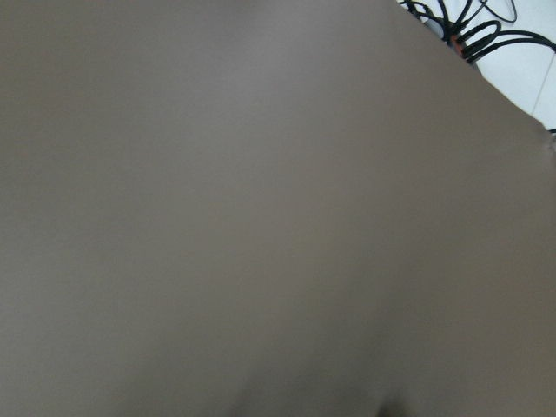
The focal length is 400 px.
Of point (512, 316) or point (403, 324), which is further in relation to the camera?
point (512, 316)

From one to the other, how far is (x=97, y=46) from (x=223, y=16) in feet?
0.360

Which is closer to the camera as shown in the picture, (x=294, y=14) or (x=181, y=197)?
(x=181, y=197)

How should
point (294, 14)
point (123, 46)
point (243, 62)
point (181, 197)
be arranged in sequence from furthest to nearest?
point (294, 14) > point (243, 62) > point (123, 46) > point (181, 197)

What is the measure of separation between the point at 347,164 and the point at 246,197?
9.7 centimetres

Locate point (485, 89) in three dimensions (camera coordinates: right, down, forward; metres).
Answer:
(0.225, -0.133, 0.440)

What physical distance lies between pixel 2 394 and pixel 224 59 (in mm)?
272

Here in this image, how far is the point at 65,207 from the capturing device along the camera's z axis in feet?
0.830

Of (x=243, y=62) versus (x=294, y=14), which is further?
(x=294, y=14)

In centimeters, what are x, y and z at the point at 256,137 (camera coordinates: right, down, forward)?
(-1.7, -5.8, 31.9)

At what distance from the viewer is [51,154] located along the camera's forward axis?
10.26 inches

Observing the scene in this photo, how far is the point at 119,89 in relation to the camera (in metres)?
0.292

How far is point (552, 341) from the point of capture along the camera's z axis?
35.3 centimetres

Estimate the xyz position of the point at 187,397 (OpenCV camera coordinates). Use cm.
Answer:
(-5.4, 11.1, 24.0)

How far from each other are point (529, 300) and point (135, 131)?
36.0 centimetres

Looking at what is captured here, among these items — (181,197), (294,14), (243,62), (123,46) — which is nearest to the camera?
(181,197)

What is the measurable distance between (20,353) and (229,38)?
0.273m

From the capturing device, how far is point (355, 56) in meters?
0.388

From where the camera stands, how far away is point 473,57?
1.604ft

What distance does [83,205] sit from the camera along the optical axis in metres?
0.257

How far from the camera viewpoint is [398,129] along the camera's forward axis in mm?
376

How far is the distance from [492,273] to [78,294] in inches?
12.87

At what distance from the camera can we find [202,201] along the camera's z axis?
0.286 m
